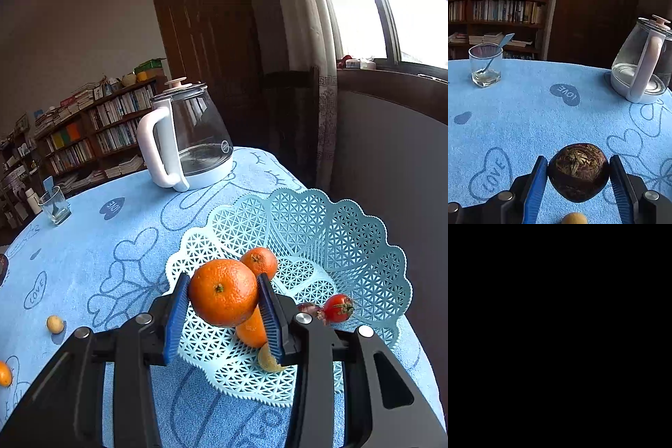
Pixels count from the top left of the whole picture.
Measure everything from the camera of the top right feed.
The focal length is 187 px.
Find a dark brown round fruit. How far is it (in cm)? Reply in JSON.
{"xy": [579, 170], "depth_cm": 11.0}
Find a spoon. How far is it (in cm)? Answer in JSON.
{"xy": [506, 40], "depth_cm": 30.4}
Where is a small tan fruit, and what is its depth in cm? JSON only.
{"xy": [574, 222], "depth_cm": 17.5}
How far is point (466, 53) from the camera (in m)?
1.705
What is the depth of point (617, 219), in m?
0.203
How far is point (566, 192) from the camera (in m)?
0.110
